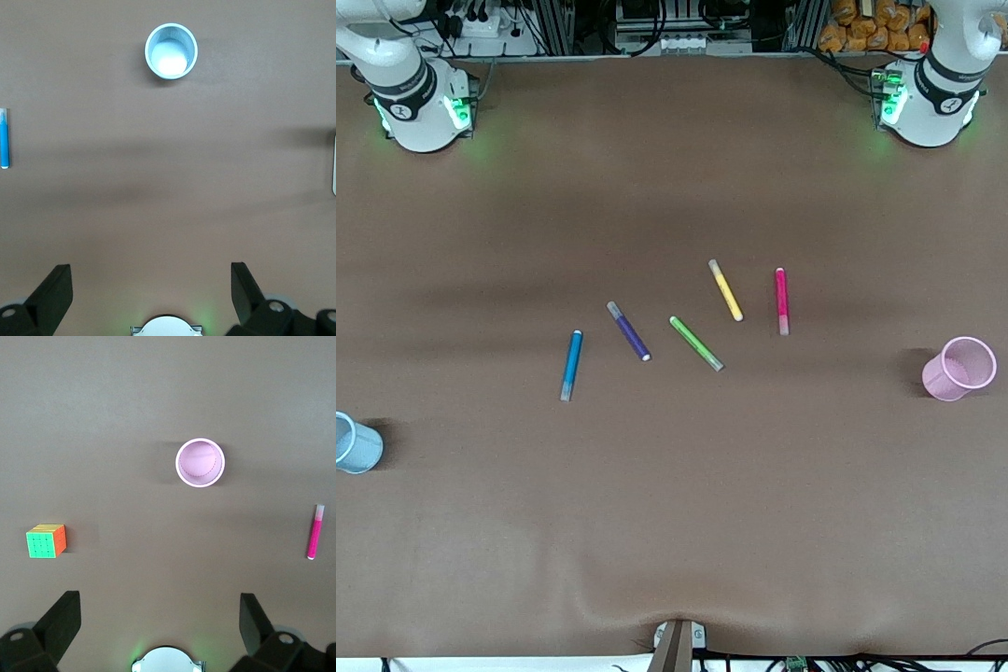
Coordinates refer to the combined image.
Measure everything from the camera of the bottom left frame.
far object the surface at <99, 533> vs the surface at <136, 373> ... The surface at <99, 533>
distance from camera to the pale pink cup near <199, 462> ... 587 millimetres
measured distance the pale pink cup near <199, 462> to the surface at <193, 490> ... 66 millimetres
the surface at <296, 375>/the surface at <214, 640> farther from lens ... The surface at <214, 640>
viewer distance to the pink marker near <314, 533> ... 610 millimetres
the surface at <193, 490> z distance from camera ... 609 millimetres
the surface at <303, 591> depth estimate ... 655 millimetres
